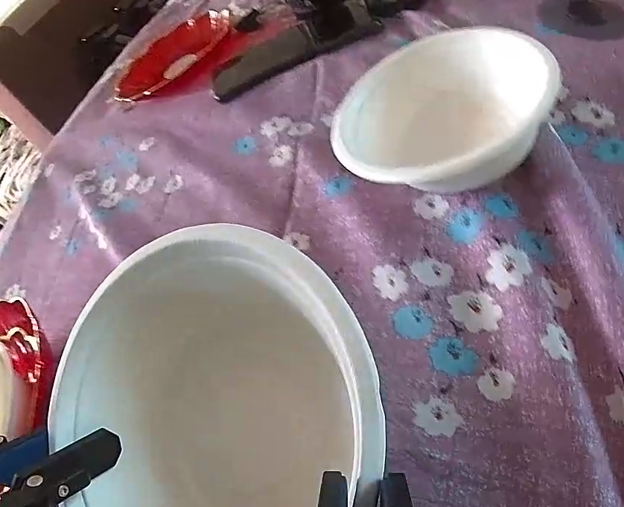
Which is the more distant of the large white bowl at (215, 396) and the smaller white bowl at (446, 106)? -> The smaller white bowl.
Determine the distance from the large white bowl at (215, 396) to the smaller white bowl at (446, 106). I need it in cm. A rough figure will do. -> 22 centimetres.
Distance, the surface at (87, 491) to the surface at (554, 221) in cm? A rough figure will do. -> 26 centimetres.
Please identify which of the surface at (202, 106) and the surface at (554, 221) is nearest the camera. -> The surface at (554, 221).
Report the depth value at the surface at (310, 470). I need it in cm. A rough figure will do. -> 16 centimetres.
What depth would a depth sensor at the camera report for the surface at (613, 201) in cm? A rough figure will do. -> 22 centimetres.
